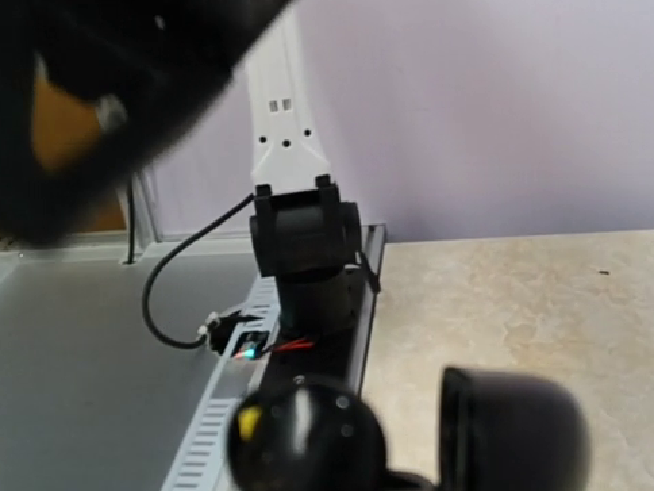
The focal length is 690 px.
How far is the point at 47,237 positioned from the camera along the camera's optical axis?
101mm

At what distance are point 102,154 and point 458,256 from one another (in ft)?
2.057

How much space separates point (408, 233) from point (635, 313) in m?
0.300

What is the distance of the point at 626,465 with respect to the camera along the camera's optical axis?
1.398 ft

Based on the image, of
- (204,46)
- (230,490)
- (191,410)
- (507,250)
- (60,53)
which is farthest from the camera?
(507,250)

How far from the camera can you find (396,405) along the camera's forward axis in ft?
1.711

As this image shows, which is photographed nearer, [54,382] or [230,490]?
[230,490]

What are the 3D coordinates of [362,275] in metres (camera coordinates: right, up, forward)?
(0.035, -0.029, 0.673)

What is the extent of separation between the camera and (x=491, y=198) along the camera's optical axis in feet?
2.535

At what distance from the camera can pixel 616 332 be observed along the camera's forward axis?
560 mm

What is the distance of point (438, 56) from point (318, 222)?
28.4 cm

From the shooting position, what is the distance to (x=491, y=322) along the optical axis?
60.2 centimetres

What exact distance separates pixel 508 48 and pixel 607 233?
0.745 ft

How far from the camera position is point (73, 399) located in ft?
1.897

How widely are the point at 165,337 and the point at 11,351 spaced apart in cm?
17.8

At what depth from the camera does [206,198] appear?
83.1 centimetres

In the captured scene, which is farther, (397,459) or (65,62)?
(397,459)

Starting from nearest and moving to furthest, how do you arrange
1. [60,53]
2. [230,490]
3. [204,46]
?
1. [60,53]
2. [204,46]
3. [230,490]

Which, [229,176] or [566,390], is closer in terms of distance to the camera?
[566,390]

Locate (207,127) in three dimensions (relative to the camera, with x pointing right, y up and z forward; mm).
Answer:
(-139, 136, 788)

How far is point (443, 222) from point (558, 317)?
0.232 m

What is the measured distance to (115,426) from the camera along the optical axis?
0.540m

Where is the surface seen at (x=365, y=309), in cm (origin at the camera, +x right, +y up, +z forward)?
(3.6, -5.9, 64.3)
